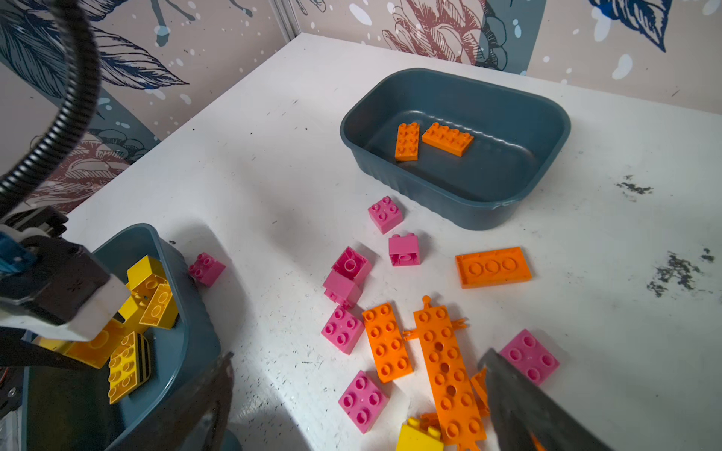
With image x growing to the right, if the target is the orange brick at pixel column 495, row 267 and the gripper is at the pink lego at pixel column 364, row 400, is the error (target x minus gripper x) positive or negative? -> positive
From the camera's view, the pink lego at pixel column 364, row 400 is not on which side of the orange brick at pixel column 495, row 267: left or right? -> right
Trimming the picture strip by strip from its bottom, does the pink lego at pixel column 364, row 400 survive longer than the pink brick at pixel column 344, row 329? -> no
